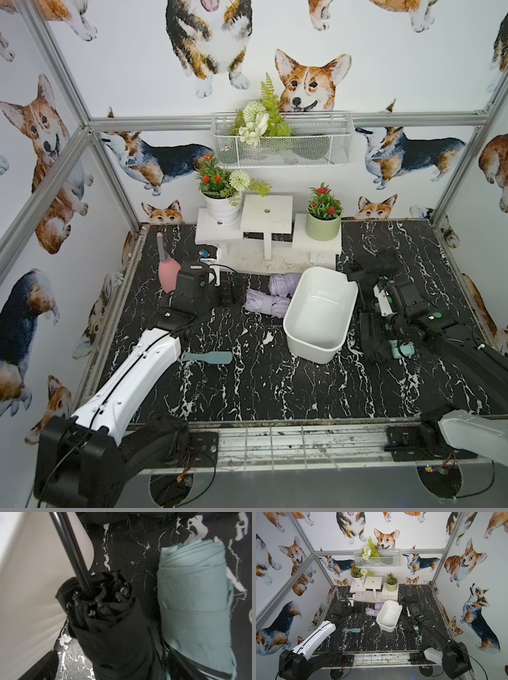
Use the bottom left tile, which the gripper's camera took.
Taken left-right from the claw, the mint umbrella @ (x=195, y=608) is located 7.7 centimeters right.
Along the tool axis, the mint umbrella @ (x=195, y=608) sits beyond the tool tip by 3.3 centimeters.
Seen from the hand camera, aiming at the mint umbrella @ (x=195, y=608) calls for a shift up.
